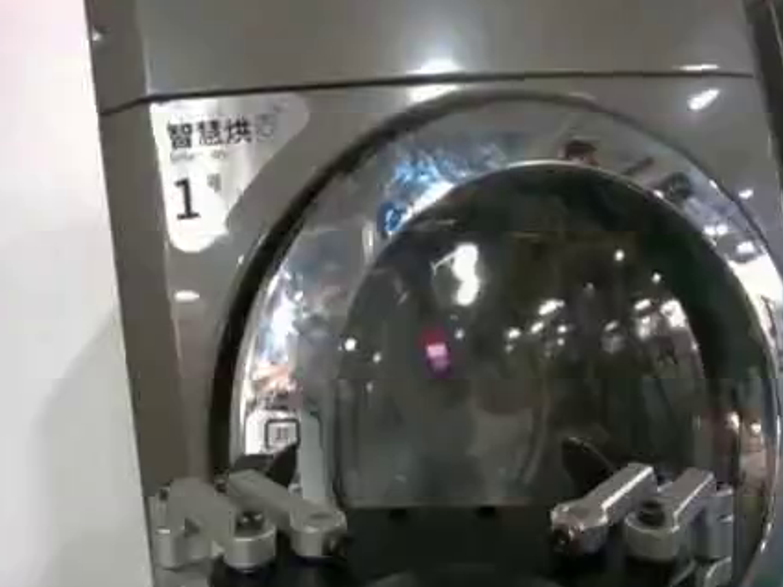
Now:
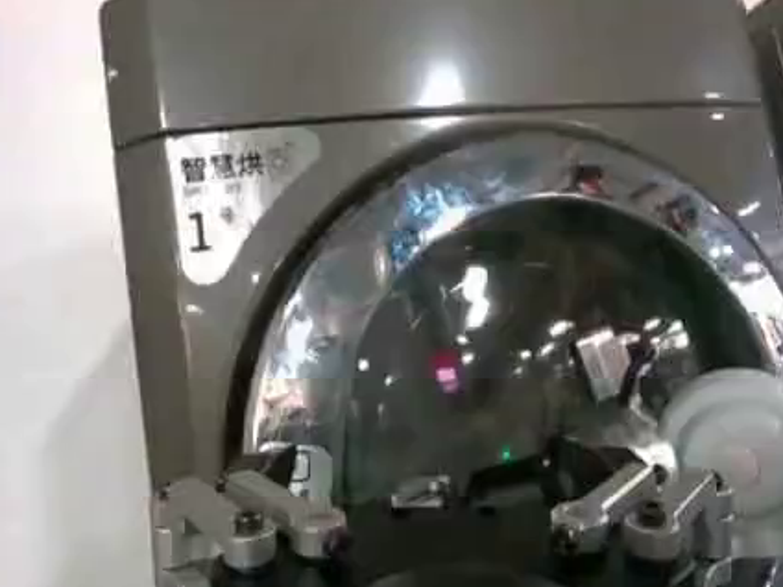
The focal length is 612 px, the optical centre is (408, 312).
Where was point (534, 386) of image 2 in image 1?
[527, 366]
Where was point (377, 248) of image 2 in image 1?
[366, 216]
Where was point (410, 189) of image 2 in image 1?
[401, 155]
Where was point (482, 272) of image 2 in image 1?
[473, 246]
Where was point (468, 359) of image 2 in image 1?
[458, 336]
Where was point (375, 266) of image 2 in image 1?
[364, 235]
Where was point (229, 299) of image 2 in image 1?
[217, 268]
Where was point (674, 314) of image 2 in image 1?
[669, 293]
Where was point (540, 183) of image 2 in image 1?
[535, 151]
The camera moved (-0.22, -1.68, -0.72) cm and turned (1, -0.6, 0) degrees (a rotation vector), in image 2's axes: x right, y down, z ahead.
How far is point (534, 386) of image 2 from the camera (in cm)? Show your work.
In image 1: (527, 366)
Lens distortion: small
With the camera's turn undone = (527, 366) rotated by (-1, 0.6, 0) degrees = (534, 377)
Disparity in y = 377 - 386 = -9 px, too small to triangulate
Depth by eye ≈ 58.7 cm
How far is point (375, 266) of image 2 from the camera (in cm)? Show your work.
In image 1: (364, 235)
Lens distortion: small
With the camera's turn undone = (364, 235) rotated by (-1, 0.6, 0) degrees = (371, 246)
Disparity in y = 246 - 266 = -20 px
Pixels from centre = 246 - 312 = -66 px
Depth = (focal length * move down - pixels from centre * move ahead) / disparity = (612 * (-1.68) - (-66) * (-0.72)) / (-20) = (-1028.16 - 47.52) / (-20) = -1075.68 / (-20) = 53.8 cm
